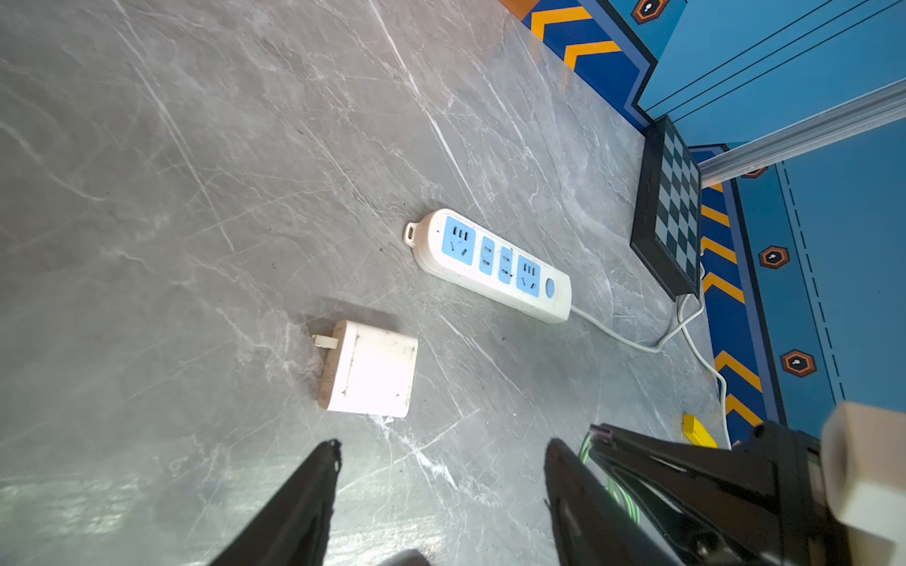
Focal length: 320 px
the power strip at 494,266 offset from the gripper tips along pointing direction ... 20.7 centimetres
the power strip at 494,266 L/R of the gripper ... Right
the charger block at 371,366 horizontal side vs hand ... Left
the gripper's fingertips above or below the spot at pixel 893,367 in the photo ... Below
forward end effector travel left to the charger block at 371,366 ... 10.2 centimetres
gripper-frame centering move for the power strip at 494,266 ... Right by 4.7 centimetres / down by 3.7 centimetres
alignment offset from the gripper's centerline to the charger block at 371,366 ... Left by 4.8 centimetres / down by 5.8 centimetres
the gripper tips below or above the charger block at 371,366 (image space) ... Below
